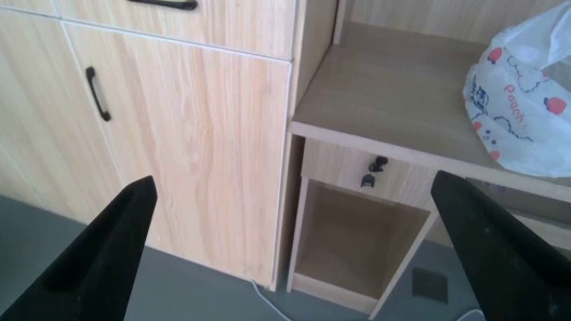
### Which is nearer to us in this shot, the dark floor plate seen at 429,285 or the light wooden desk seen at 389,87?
The light wooden desk is the nearer one.

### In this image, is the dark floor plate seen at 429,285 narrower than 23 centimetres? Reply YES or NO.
YES

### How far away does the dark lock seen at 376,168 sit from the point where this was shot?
About 60.9 centimetres.

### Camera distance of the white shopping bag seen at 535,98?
The camera is 50.9 centimetres from the white shopping bag seen at 535,98.

